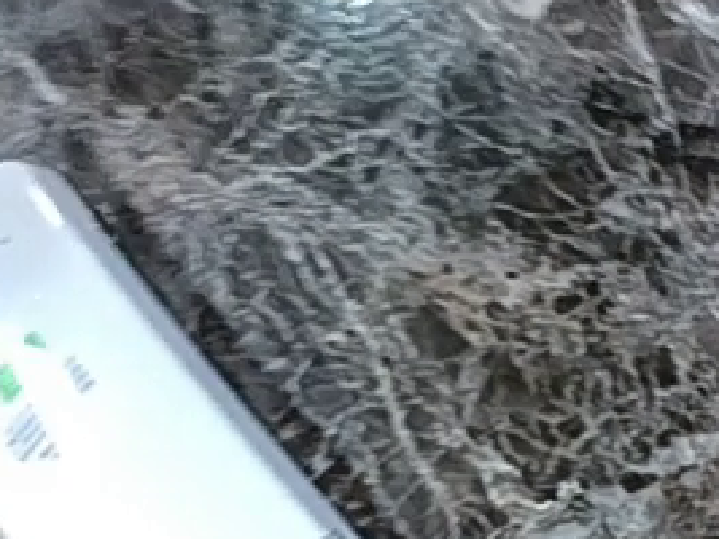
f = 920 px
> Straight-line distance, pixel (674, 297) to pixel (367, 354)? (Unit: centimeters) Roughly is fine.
6 cm
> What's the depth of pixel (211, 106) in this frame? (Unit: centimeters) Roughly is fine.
19 cm
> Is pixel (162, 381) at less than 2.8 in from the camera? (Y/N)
N
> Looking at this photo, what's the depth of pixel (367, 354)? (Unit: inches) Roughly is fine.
7 in
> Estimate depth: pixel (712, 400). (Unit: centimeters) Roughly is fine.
17 cm
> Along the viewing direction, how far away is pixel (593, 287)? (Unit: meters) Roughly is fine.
0.17 m
